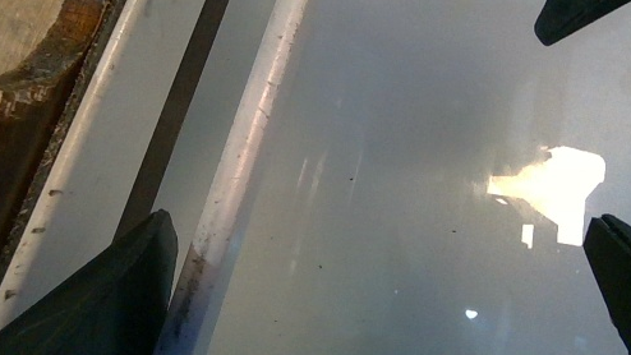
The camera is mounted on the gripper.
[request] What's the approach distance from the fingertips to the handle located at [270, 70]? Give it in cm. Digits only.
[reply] 1.7
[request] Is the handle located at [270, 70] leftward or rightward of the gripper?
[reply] left
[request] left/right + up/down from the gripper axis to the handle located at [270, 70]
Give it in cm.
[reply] left: 2.3, up: 2.5
